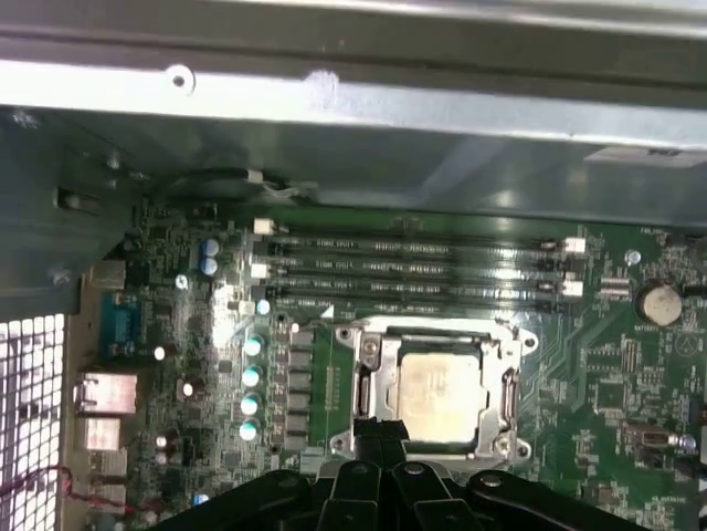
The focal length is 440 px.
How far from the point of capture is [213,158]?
15.1 cm

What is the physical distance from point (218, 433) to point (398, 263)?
4.93 inches

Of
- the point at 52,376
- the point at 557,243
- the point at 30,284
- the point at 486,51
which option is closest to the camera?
the point at 486,51

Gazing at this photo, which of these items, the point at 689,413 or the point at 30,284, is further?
the point at 689,413

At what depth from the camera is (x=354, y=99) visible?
2.81 inches

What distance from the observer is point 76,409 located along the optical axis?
18.8 centimetres

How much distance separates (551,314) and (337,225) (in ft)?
0.395

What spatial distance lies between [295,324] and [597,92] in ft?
0.570

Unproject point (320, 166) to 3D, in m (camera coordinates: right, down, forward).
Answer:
(-0.012, -0.038, 0.158)

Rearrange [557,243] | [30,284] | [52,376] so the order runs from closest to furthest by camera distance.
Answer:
[30,284], [52,376], [557,243]

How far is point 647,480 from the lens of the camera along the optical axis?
22.9 cm

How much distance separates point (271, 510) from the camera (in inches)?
3.82

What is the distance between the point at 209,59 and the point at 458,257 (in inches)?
6.83

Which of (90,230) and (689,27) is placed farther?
(90,230)

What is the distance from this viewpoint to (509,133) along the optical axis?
0.073 metres

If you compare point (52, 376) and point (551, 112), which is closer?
point (551, 112)

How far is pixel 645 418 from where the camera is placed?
0.229m

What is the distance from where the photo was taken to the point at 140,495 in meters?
0.215

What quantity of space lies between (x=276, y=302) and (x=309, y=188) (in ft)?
0.202

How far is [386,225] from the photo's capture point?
8.74 inches

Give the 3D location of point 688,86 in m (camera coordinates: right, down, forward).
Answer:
(0.057, -0.031, 0.073)

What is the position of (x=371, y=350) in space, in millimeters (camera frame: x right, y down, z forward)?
(9, 39, 218)

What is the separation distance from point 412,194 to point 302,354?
9.4 centimetres
